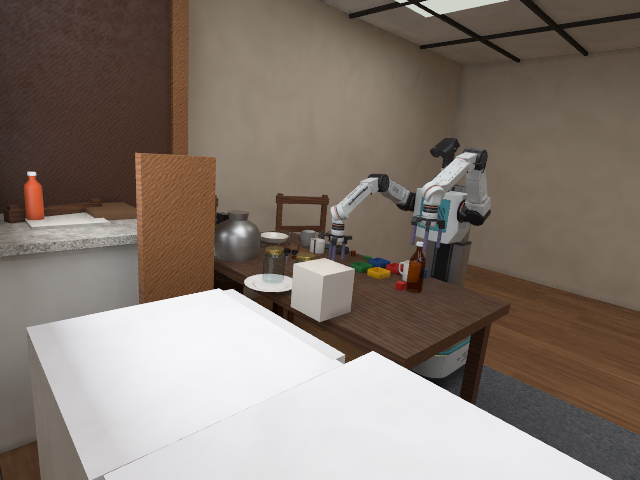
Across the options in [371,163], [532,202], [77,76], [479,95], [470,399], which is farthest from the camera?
[479,95]

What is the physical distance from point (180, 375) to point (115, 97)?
192.8cm

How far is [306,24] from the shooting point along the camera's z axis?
3.308 metres

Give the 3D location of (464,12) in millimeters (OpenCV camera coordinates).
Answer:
(1244, -1958, 3337)

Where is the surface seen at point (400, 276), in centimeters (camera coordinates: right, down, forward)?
(42.9, 19.5, 206.7)

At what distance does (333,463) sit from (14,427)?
177.4 cm

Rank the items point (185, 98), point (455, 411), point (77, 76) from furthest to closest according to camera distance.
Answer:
point (185, 98) → point (77, 76) → point (455, 411)

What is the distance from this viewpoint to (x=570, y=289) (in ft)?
14.763

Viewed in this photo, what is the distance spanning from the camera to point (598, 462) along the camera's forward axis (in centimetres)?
186.1

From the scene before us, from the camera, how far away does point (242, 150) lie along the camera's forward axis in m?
3.152

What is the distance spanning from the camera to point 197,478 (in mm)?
554

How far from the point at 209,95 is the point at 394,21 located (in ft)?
6.630

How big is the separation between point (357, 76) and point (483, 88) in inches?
82.65

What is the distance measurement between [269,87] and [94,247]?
6.692ft

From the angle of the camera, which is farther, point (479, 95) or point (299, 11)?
point (479, 95)

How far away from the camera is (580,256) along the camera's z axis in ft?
14.420

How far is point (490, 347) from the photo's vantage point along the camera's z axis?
2.985 metres

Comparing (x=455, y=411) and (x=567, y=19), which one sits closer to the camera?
(x=455, y=411)

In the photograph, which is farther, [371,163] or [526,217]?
[526,217]

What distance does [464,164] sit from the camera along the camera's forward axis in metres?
1.815

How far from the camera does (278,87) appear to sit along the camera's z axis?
325.5cm

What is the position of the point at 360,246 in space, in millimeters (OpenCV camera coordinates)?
(468, 75, 4480)

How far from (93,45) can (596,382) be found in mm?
3726
